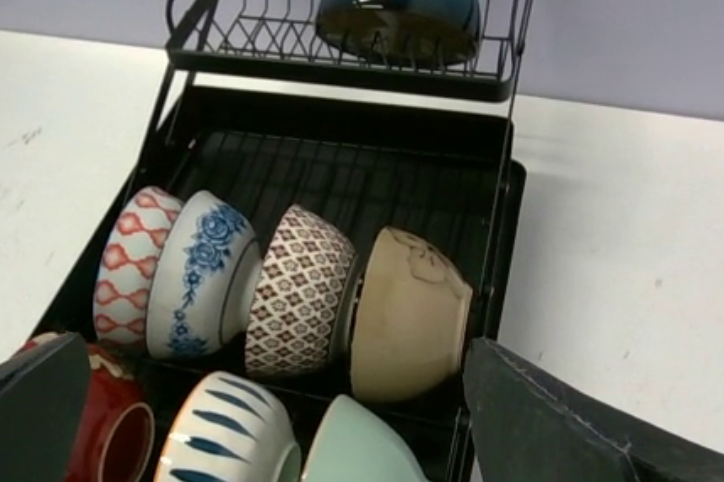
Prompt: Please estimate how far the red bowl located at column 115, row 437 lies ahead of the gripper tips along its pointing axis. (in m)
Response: 0.082

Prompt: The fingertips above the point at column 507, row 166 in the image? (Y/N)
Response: N.

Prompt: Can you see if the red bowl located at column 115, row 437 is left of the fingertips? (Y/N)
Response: Y.

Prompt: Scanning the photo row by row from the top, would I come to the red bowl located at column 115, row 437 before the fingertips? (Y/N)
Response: N.

